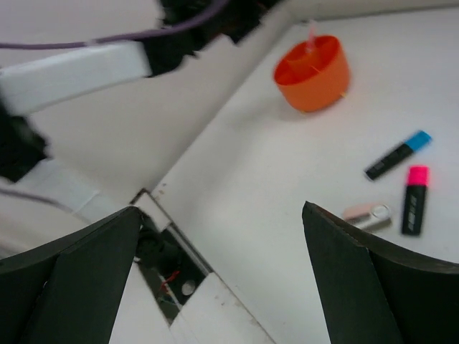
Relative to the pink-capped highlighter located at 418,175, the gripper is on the left.
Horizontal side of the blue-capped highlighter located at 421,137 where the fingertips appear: left
